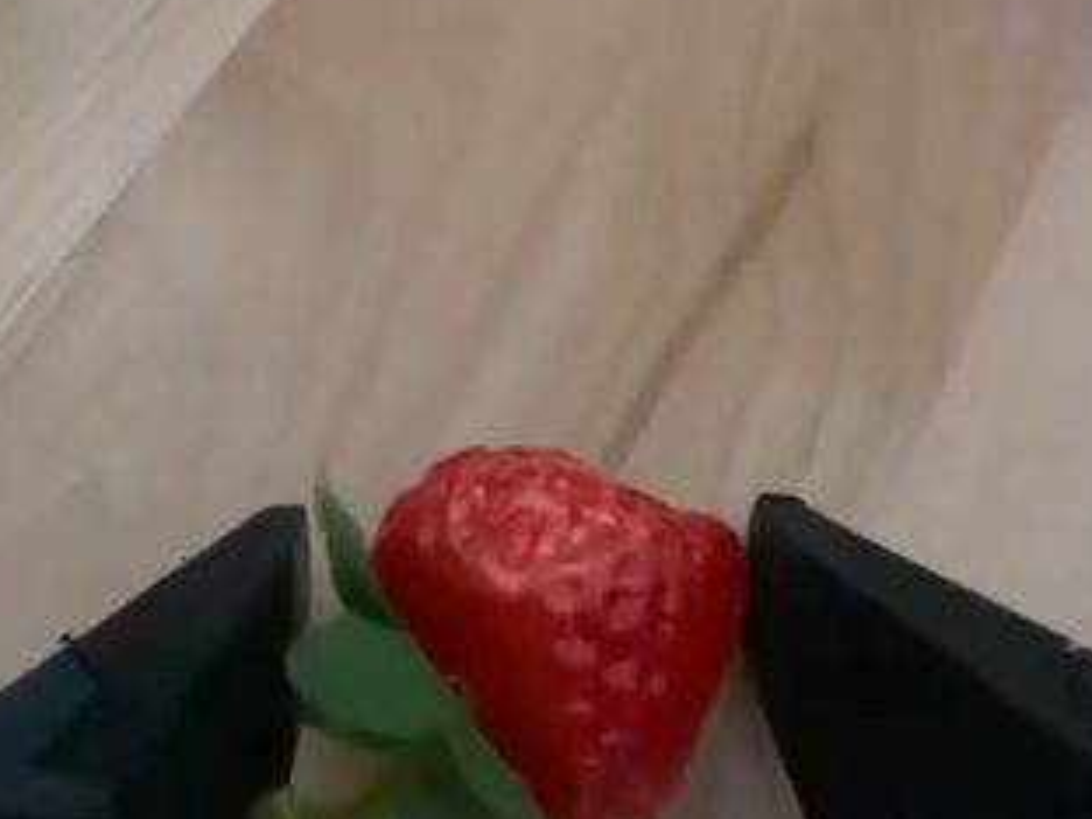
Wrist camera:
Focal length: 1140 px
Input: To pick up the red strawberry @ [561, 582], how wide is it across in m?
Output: 0.025
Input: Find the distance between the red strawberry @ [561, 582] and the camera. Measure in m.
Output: 0.085
